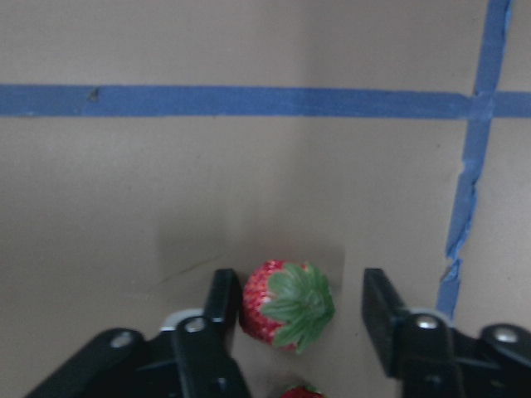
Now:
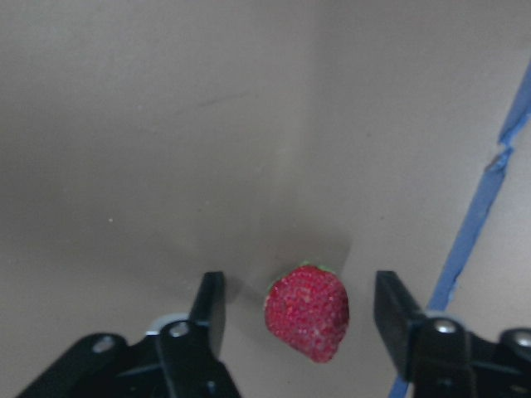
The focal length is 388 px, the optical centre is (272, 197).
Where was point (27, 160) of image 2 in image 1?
[45, 336]
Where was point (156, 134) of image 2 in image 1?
[149, 300]
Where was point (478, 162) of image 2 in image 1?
[432, 275]
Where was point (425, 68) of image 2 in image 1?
[365, 212]
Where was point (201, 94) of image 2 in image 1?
[182, 264]
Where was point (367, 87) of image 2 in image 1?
[320, 235]
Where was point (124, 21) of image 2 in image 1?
[113, 222]
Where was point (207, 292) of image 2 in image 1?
on the gripper
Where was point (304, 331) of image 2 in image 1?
out of view
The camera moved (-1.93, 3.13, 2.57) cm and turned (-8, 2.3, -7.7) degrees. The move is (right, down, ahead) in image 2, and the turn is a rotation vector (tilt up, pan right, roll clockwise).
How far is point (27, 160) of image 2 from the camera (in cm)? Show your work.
Same point in image 1: (45, 336)
Lens distortion: small
Corrected for the turn = (45, 336) rotated by (8, -2.3, 7.7) degrees = (19, 248)
Shift in y = 248 - 160 = 88 px
Pixels from centre = 248 - 197 = 51 px
Depth = (focal length × move down - pixels from centre × move ahead) / shift = (388 × 3.13 - 51 × 2.57) / 88 = (1214.44 - 131.07) / 88 = 1083.37 / 88 = 12.3 cm
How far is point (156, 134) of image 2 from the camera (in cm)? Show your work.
Same point in image 1: (149, 300)
Lens distortion: small
Corrected for the turn = (149, 300) rotated by (8, -2.3, 7.7) degrees = (126, 227)
Shift in y = 227 - 134 = 93 px
Pixels from centre = 227 - 197 = 30 px
Depth = (focal length × move down - pixels from centre × move ahead) / shift = (388 × 3.13 - 30 × 2.57) / 93 = (1214.44 - 77.1) / 93 = 1137.34 / 93 = 12.2 cm
